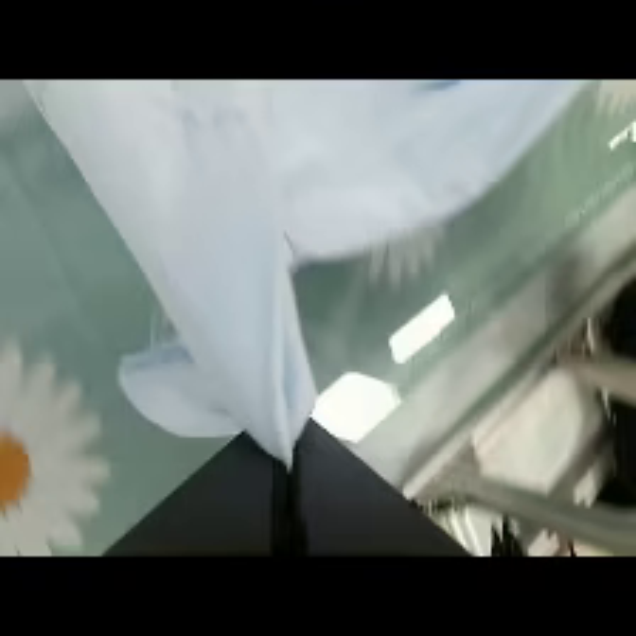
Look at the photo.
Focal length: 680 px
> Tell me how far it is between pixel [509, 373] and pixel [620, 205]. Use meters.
Just about 0.227 meters.
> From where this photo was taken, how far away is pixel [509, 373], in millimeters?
About 588 millimeters from the camera.
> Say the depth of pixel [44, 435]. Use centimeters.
Pixel [44, 435] sits about 36.2 centimeters away.
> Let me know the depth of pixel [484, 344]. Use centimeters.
Maybe 56.6 centimeters.
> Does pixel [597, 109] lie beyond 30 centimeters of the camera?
Yes.
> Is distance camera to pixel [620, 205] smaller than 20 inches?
No.
